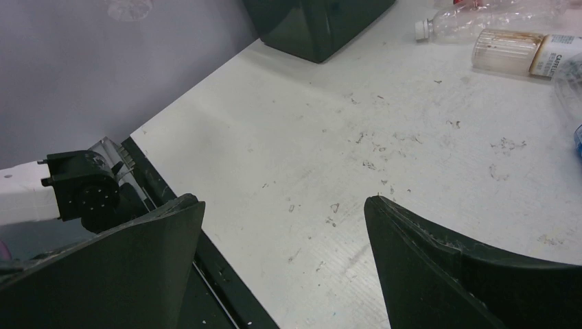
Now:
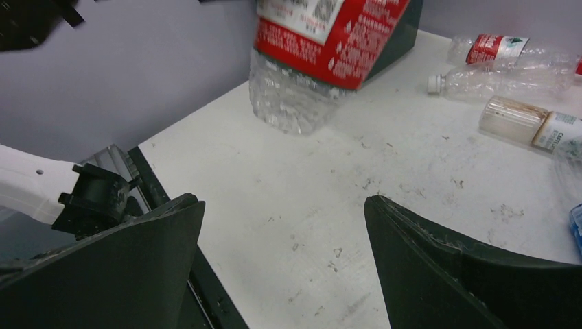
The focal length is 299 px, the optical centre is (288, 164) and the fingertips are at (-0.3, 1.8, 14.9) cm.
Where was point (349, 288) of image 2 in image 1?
[349, 240]
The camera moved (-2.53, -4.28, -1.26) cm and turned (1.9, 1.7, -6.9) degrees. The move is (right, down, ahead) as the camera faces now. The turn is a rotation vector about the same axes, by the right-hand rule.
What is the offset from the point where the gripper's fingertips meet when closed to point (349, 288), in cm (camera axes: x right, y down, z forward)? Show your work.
Match in image 1: (349, 240)
Lens distortion: small
Without the rotation = (349, 240) rotated by (-1.9, -1.7, 6.9) degrees = (330, 257)
Parallax in y = 257 - 288 = -31 px
Pixels from centre = 257 - 164 = 93 px
Depth = (focal length * move down - pixels from centre * move ahead) / parallax = (299 * (-4.28) - 93 * (-1.26)) / (-31) = (-1279.72 - (-117.18)) / (-31) = -1162.54 / (-31) = 37.5 cm
Right of the camera: about 7.7 cm
Down from the camera: about 15.7 cm
From the fingertips = (right, down, depth) - fingertips = (7.7, 15.7, 37.5) - (-0.3, 1.8, 14.9) = (8.0, 13.9, 22.6) cm
If I closed now, would that point be between the fingertips? no
